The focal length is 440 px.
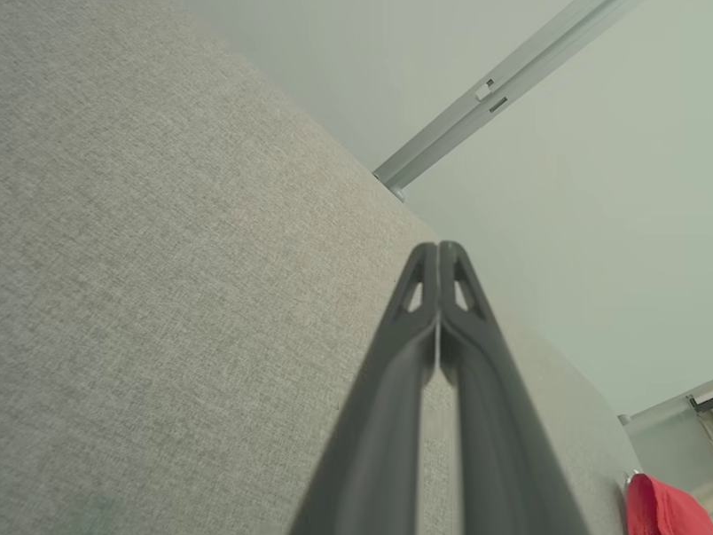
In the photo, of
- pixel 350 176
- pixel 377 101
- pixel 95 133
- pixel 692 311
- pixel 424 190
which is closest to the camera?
pixel 95 133

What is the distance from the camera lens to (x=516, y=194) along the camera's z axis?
0.778 m

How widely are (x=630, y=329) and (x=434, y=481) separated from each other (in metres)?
0.905

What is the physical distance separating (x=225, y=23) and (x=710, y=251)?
99.9 cm

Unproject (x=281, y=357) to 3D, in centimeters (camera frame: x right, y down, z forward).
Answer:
(-3.7, 4.6, 23.7)

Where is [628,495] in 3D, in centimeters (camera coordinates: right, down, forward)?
(28.3, 24.1, 42.8)

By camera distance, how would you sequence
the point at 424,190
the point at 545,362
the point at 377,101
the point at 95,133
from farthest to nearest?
the point at 424,190 > the point at 377,101 > the point at 545,362 > the point at 95,133

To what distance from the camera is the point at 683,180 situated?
27.84 inches

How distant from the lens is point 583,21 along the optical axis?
0.581m

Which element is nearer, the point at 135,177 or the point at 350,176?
the point at 135,177

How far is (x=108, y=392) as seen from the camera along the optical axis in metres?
0.179

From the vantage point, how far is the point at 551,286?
89.8 centimetres

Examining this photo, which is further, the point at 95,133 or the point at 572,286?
the point at 572,286

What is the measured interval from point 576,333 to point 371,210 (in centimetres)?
79.9

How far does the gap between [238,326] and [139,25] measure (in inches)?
9.01

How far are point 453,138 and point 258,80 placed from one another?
1.415ft

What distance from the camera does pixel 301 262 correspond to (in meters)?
0.284

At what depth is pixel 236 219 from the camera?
0.871 ft

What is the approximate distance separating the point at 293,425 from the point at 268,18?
631 mm

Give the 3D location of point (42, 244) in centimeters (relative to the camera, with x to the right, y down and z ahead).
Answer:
(-12.3, -1.0, 18.7)

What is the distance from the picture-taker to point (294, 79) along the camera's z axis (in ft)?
2.294

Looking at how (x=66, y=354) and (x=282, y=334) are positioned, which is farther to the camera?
(x=282, y=334)

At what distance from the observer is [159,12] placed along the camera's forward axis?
0.332 m
